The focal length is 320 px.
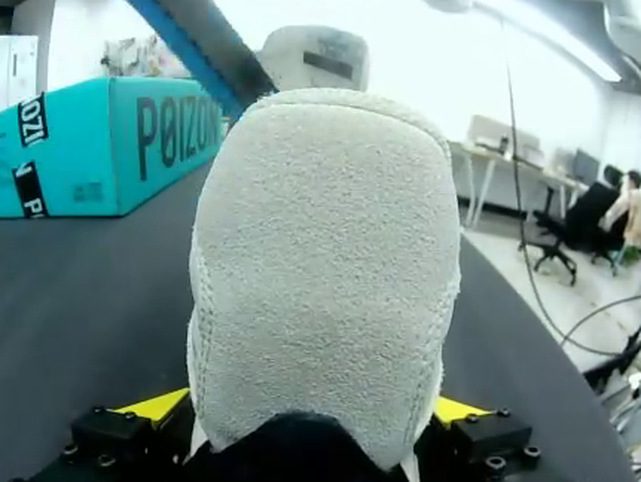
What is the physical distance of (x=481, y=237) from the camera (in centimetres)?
264.2

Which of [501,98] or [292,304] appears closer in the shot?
[292,304]

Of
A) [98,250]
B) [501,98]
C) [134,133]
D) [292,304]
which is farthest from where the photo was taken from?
[501,98]

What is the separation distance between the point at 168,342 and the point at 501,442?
0.160 m

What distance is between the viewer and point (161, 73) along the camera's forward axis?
2535 mm

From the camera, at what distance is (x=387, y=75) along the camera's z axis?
9.022 ft

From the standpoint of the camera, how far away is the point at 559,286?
6.540ft

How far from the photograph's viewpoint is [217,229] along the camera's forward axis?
0.069 metres

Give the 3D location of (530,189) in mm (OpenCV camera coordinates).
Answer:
(2586, -710, 3232)

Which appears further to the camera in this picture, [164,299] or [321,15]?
[321,15]

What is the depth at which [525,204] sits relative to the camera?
10.985 feet

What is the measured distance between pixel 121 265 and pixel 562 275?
3061 millimetres

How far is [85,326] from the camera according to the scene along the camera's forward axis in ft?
0.481

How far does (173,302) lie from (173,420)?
116 mm

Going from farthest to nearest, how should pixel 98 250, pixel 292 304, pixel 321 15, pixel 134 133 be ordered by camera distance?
pixel 321 15
pixel 134 133
pixel 98 250
pixel 292 304

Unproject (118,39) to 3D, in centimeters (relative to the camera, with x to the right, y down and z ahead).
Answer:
(-212.7, -230.8, 237.3)

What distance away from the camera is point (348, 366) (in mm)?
67

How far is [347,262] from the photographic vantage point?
0.218ft

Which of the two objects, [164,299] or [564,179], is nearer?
[164,299]

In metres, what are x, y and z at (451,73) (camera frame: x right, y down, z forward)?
(1.364, -1.780, 2.748)

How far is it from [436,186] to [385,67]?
321.9 centimetres

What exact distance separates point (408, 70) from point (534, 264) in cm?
216.6

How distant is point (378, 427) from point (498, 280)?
256mm
